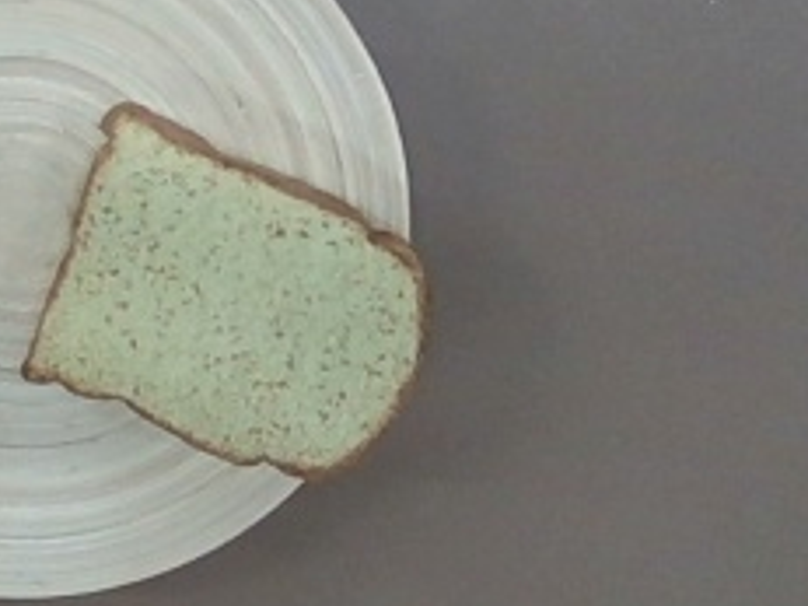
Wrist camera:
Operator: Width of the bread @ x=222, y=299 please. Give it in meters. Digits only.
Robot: 0.140
